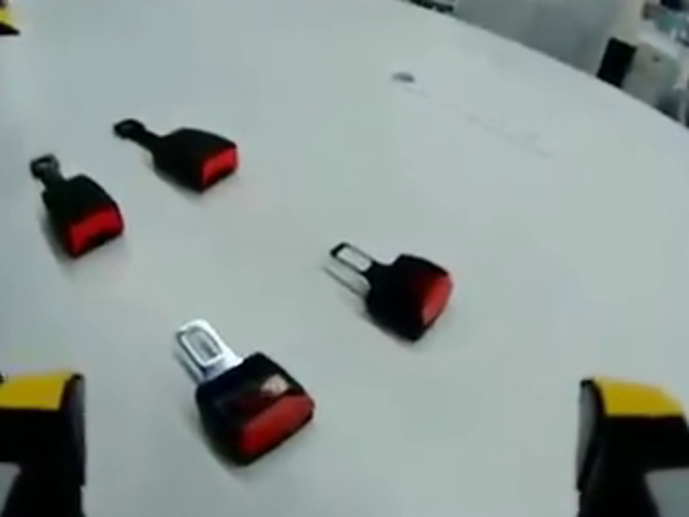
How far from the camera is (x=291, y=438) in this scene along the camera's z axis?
0.222m

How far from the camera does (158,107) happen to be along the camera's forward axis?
44.4 centimetres

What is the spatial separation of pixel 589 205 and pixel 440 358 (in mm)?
303

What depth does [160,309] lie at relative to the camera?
0.863ft

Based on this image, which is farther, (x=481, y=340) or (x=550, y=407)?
(x=481, y=340)

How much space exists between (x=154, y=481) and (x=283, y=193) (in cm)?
25.5

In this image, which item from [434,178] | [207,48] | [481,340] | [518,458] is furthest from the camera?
[207,48]

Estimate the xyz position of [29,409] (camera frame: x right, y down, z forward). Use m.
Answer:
(-0.058, 0.031, 0.062)

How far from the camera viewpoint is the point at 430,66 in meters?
0.676

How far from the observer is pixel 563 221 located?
40.9 centimetres

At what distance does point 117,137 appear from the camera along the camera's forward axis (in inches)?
15.32

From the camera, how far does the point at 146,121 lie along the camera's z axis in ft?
1.374

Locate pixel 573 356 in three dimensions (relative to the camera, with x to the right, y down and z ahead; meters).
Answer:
(0.171, 0.079, 0.288)

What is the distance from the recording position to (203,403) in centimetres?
20.6

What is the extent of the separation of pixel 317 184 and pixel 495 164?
0.715 ft

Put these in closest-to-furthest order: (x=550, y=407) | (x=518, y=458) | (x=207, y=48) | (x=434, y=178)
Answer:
(x=518, y=458) < (x=550, y=407) < (x=434, y=178) < (x=207, y=48)

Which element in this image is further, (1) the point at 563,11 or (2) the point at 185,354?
(1) the point at 563,11

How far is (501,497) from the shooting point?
21.0 centimetres

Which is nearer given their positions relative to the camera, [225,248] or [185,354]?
[185,354]

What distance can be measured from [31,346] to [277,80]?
0.450m

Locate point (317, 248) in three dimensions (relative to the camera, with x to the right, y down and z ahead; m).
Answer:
(-0.020, -0.008, 0.328)

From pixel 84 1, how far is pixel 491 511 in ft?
3.984

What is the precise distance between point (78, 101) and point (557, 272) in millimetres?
558
